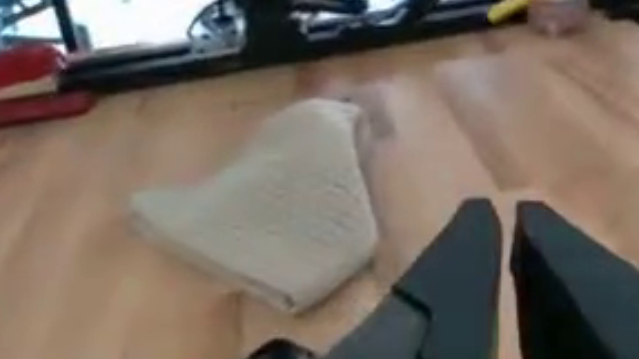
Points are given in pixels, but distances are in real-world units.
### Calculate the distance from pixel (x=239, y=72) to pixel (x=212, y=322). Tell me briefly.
Around 40.4 cm.

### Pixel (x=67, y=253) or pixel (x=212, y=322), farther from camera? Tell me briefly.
Pixel (x=67, y=253) is the more distant one.

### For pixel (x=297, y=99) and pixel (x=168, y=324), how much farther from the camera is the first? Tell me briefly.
About 26.4 cm further away.

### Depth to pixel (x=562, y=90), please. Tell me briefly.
That's 56.8 cm.

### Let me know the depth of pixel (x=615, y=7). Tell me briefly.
The depth is 71.3 cm.

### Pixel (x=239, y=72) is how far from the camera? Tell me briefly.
That's 74.7 cm.

